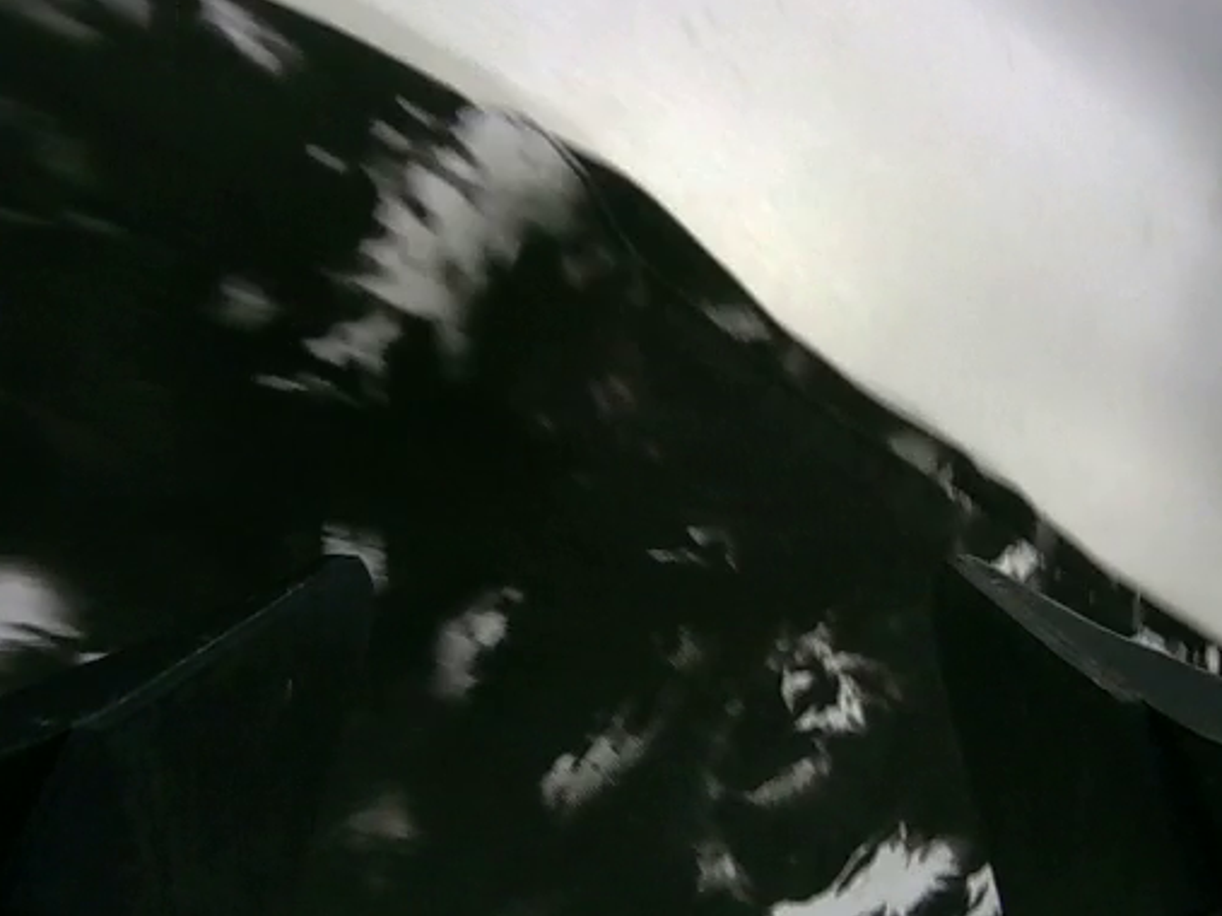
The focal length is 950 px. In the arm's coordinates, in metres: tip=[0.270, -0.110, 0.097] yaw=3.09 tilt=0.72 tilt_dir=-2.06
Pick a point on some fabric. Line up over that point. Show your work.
Fabric: at (712, 784)
Spot straight below the gripper: (537, 456)
Error right in the picture ≈ 0.046 m
Error up in the picture ≈ -0.101 m
Picture right, in the arm's axes = (cos(yaw), sin(yaw)) = (cos(3.09), sin(3.09)) = (-0.999, 0.052)
Picture up, in the arm's axes = (-sin(yaw), cos(yaw)) = (-0.052, -0.999)
Move = error right × picture right + error up × picture up = 0.046 × (-0.999, 0.052) + (-0.101) × (-0.052, -0.999) = (-0.041, 0.103) m
Goal = tip + move = (0.270, -0.110) + (-0.041, 0.103) = (0.229, -0.007) m
Distance to move = √((-0.041)² + 0.103²) = 0.111 m
Lined up before moving (within 0.02 m)? 0.111 ≥ 0.02, so no
